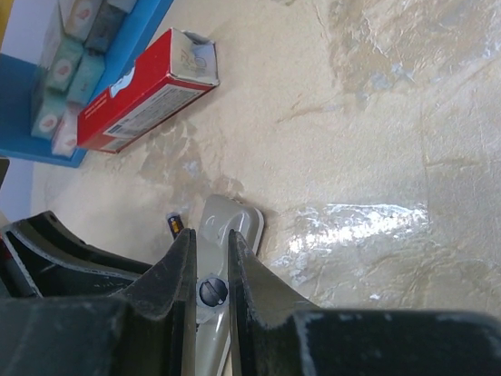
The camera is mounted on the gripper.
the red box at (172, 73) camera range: 25 centimetres
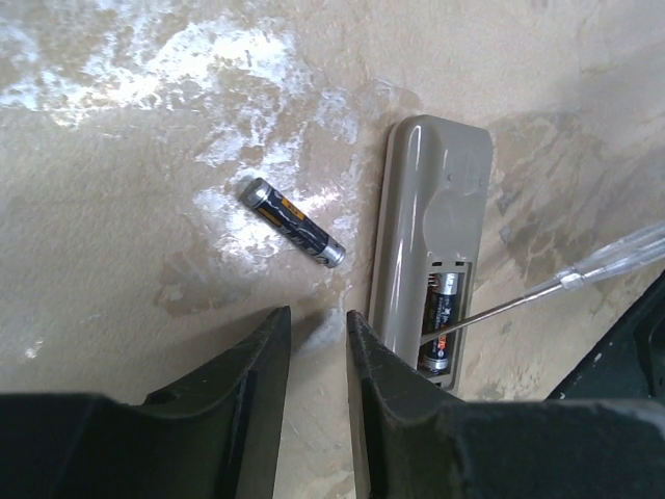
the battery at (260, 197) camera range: 13 centimetres
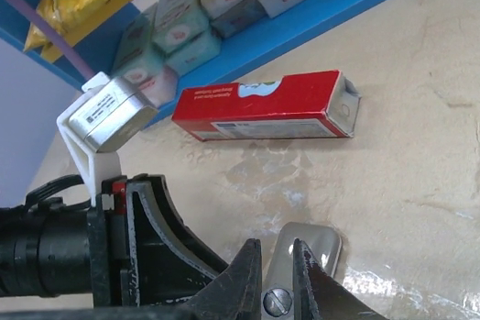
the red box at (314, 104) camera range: 27 centimetres
